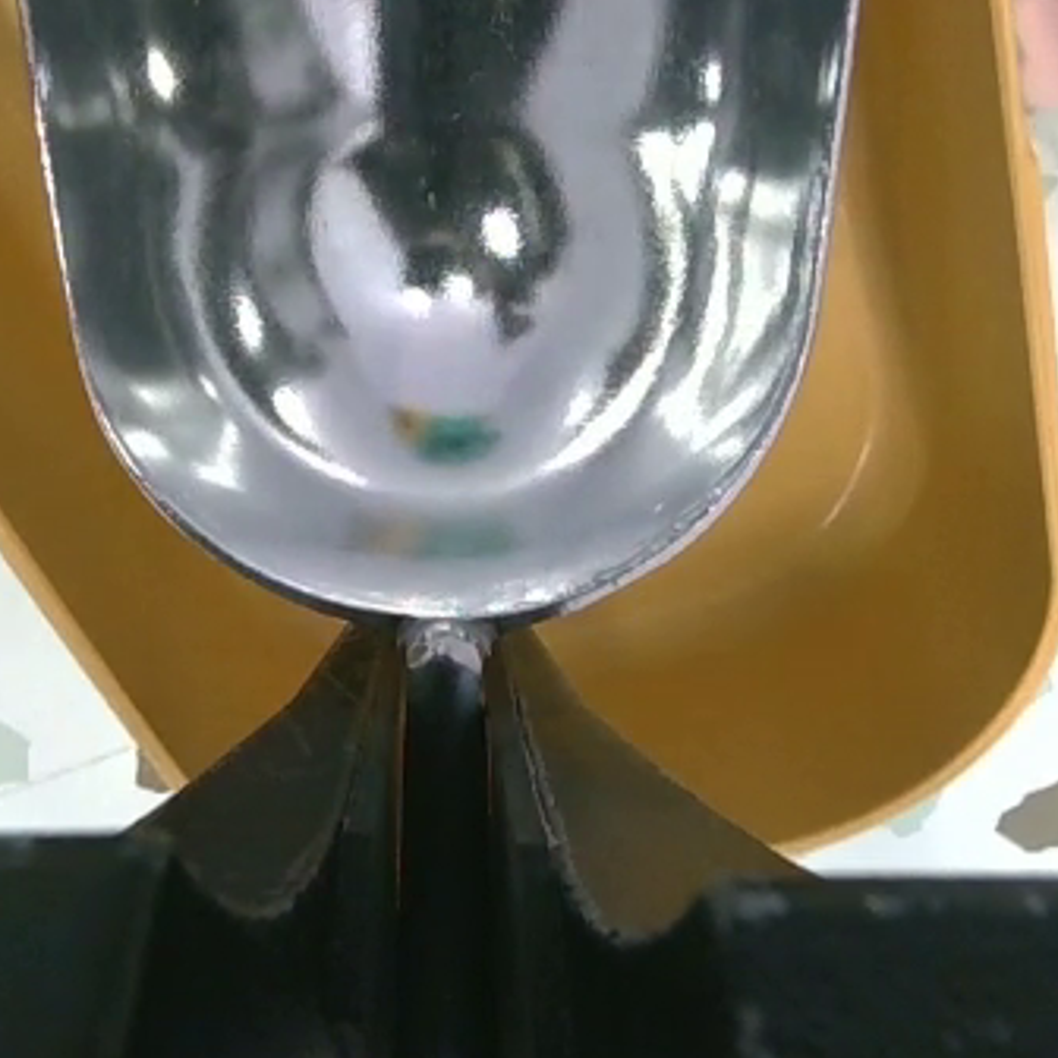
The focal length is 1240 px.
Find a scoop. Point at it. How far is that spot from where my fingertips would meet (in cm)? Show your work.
Where the fingertips would meet: pixel (444, 635), depth ≈ 14.9 cm
Scoop: pixel (442, 17), depth ≈ 9.4 cm
Ahead = object depth - fingertip depth = 9.4 - 14.9 = -5.5 cm
Right of the fingertips ≈ 0.0 cm
Down from the fingertips ≈ -5.4 cm
Straight-line distance = √(ahead² + right² + down²) = √((-5.5)² + 0.0² + (-5.4)²) = 7.7 cm
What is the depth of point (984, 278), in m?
0.127
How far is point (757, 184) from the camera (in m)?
0.101
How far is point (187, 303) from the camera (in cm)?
10.0
